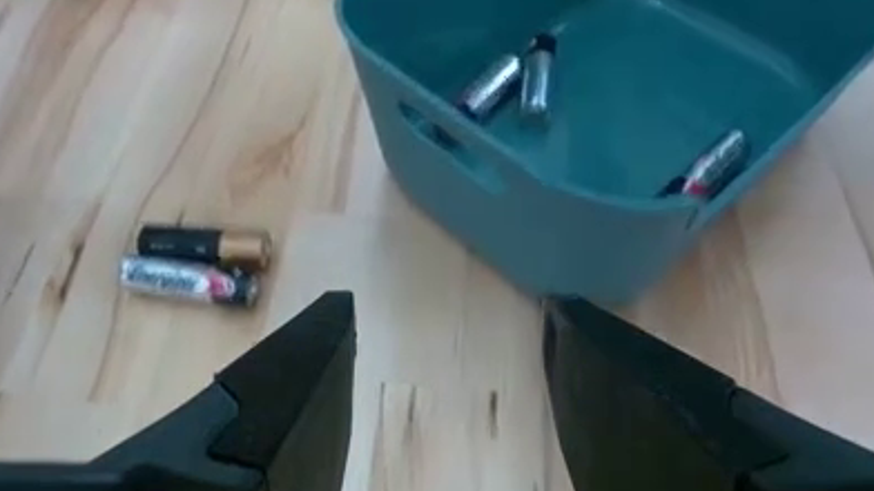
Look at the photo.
Operator: With pixel x growing to the right, is the Duracell battery at (230,248)'s x-coordinate larger or smaller than the gripper's in the camera image?
Robot: smaller
Operator: Of left or right, which half of the picture lacks the silver-and-black cylindrical battery at (175,280)?
Robot: right
Operator: To get rid of the Duracell battery at (230,248) with a single half-width crop, which side should I cut away, right or left?
Robot: left
